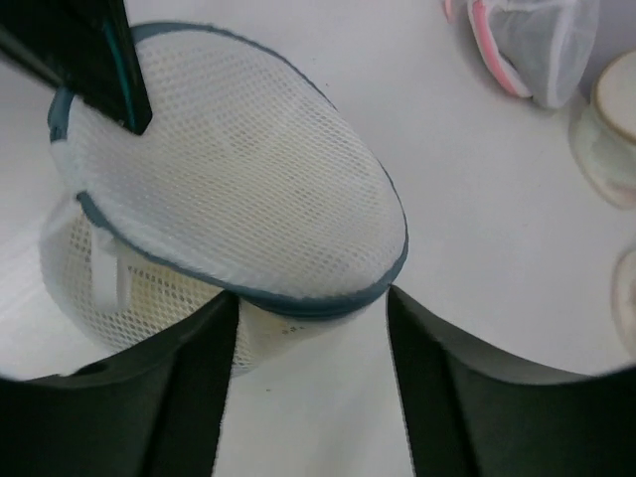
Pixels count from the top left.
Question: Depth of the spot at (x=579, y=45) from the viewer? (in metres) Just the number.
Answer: 0.455

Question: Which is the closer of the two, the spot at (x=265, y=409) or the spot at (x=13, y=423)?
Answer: spot at (x=13, y=423)

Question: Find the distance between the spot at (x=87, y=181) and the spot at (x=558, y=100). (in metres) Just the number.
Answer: 0.550

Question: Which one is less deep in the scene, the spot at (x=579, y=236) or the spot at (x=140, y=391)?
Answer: spot at (x=140, y=391)

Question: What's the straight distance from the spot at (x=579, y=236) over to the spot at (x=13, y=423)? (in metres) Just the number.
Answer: 0.583

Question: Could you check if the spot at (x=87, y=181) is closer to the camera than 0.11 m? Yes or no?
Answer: No

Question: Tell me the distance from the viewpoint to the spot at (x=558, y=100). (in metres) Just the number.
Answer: 0.501

